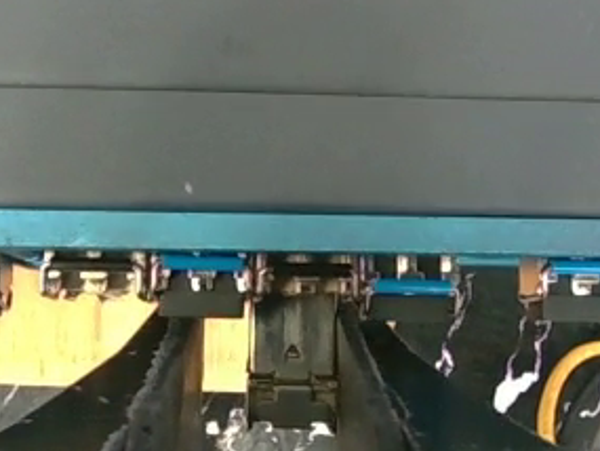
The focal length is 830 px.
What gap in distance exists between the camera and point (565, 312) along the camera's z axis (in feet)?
0.399

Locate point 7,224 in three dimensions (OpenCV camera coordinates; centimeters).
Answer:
(-3.7, 0.0, 10.3)

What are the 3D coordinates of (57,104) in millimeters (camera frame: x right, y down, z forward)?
(-31, -15, 104)

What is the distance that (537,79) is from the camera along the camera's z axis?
0.111 m

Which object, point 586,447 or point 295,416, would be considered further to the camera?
point 586,447

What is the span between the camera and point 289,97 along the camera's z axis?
0.351 feet

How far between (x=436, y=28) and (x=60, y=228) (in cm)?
5.6

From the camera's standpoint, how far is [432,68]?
0.360ft

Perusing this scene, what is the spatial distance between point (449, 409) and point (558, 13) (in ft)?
0.185

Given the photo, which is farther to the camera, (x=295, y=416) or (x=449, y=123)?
(x=295, y=416)

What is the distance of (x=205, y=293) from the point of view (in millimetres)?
115

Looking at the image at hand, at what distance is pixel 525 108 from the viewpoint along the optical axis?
0.110 meters

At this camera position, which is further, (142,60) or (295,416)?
(295,416)

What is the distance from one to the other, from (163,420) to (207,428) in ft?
1.079

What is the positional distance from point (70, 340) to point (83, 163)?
0.311 metres

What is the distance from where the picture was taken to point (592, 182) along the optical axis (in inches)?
4.33

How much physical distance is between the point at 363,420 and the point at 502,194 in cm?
3.7

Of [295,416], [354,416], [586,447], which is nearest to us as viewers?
[354,416]

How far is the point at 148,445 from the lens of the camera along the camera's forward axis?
0.084m

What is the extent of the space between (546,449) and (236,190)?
1.87 inches

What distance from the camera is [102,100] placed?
0.104m

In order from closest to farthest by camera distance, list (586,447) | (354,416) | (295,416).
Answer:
(354,416) < (295,416) < (586,447)

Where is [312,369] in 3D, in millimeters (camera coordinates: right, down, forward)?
(2, 22, 130)
